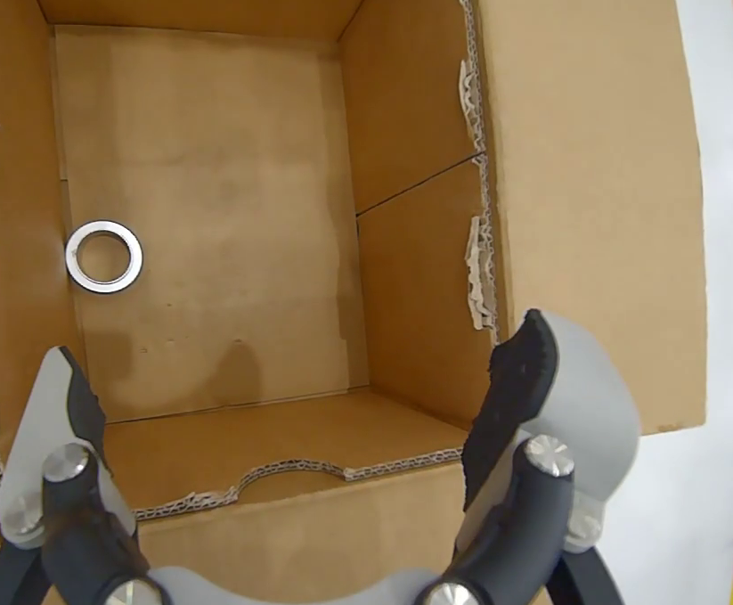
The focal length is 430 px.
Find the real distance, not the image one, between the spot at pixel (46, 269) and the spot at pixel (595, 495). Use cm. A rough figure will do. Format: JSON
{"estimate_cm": 27}
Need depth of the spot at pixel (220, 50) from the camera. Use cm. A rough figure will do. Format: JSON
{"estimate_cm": 31}
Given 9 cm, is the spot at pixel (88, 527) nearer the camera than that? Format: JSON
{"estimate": true}
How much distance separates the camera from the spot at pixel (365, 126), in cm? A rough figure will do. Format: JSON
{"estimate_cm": 33}
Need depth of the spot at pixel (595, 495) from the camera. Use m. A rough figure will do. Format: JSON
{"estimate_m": 0.09}
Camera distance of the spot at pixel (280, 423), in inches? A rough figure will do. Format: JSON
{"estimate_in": 11}
